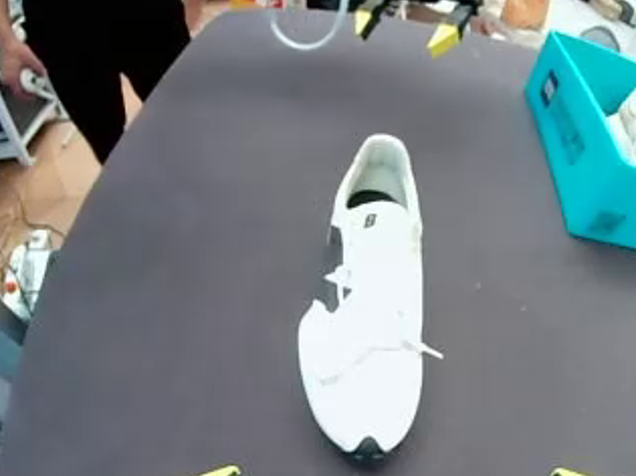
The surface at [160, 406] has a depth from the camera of 358 mm.
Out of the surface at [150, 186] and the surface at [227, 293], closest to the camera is the surface at [227, 293].
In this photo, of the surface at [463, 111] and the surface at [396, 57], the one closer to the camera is the surface at [463, 111].
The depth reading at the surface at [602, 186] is 416 mm.
